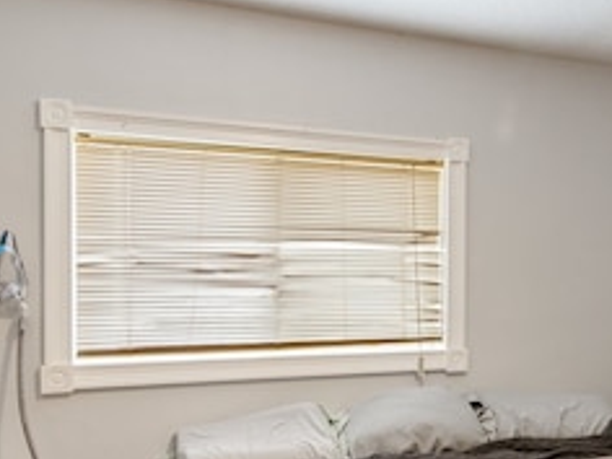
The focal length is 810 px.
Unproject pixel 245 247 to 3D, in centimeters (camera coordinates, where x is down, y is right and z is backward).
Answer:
(9, -23, -348)

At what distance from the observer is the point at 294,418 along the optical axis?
315 cm

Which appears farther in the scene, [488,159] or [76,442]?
[488,159]

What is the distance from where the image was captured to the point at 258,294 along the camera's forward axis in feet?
11.4

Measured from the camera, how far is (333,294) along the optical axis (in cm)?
355

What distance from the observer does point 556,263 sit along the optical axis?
12.4ft

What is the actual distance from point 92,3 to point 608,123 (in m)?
2.32

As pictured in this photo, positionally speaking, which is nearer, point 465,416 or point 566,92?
point 465,416

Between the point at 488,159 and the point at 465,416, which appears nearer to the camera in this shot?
the point at 465,416

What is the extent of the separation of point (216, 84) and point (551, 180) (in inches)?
61.5

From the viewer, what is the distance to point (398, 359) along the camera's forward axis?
11.6 ft

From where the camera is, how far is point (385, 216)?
3.64 meters

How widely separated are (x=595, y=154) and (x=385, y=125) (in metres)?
1.10

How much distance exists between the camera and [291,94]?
3.55m

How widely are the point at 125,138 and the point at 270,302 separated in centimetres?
82

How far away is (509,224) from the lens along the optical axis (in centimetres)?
374

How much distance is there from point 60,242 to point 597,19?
90.1 inches

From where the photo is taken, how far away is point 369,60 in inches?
144

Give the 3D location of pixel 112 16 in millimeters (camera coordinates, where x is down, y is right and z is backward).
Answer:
(-762, -675, -3392)

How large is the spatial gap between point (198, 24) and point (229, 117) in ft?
1.20

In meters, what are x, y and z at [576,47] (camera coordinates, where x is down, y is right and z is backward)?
(-0.84, 1.25, -3.74)
